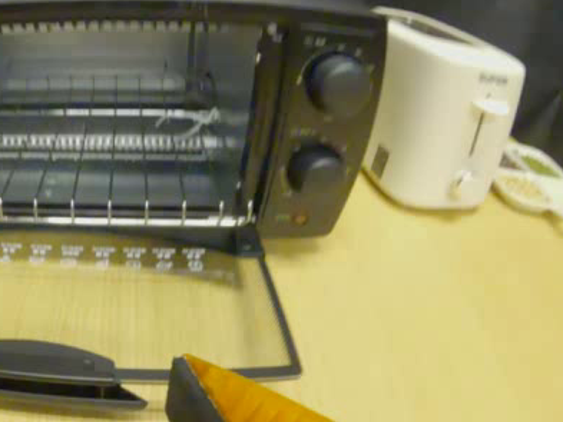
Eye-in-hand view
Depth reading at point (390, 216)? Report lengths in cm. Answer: 42.4 cm.
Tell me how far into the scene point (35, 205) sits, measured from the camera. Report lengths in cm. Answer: 27.2 cm.
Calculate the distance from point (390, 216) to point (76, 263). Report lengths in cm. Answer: 27.9 cm.
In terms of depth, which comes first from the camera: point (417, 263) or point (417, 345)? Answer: Point (417, 345).
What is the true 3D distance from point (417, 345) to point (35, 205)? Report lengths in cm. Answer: 28.9 cm.
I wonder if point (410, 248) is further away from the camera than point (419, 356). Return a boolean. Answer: True
